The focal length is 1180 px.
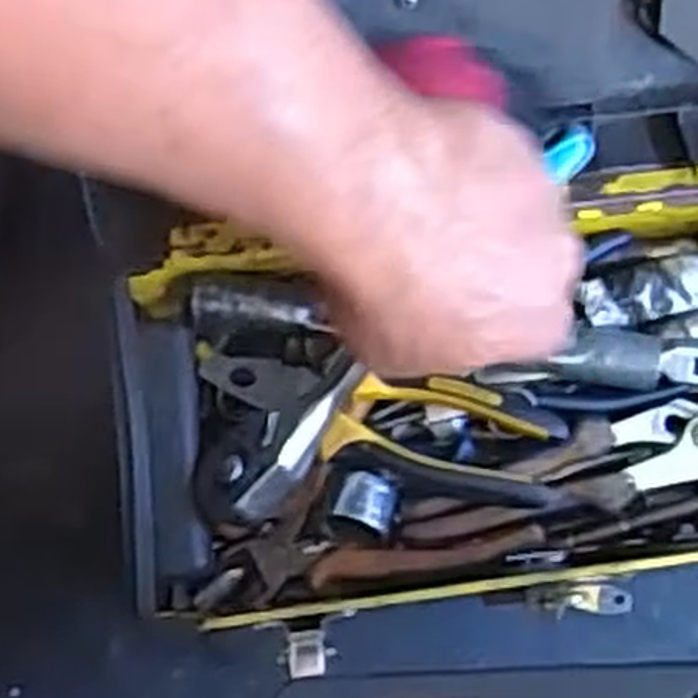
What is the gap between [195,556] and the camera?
21.82 inches

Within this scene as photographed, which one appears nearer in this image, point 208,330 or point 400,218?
point 400,218

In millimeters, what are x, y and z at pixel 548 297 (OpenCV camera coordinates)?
(69, -18, 407)

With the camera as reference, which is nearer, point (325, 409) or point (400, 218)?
point (400, 218)

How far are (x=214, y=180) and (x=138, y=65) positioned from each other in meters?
0.05

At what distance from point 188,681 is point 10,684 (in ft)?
0.30

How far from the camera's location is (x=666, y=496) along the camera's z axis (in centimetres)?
57.2

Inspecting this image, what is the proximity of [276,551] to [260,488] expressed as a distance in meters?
0.06

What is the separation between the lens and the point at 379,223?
0.35 m

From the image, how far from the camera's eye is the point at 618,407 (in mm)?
579

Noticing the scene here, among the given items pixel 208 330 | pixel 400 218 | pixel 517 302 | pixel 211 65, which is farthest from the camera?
pixel 208 330

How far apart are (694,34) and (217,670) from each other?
399 millimetres

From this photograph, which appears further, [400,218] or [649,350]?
[649,350]

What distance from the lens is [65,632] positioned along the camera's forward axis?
2.101ft

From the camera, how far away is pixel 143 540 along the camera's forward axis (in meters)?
0.54

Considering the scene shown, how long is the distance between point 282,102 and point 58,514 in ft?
1.28

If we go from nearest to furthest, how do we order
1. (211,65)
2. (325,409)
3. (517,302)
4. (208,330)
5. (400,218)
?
(211,65), (400,218), (517,302), (325,409), (208,330)

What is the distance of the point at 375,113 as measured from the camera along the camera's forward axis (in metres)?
0.34

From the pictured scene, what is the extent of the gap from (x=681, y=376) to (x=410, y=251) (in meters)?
0.25

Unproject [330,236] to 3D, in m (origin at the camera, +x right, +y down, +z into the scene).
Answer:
(-0.005, -0.033, 0.348)

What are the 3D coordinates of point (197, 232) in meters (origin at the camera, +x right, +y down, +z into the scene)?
(-0.070, -0.054, 0.555)

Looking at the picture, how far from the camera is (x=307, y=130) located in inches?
12.82

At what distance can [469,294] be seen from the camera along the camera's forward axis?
388 mm
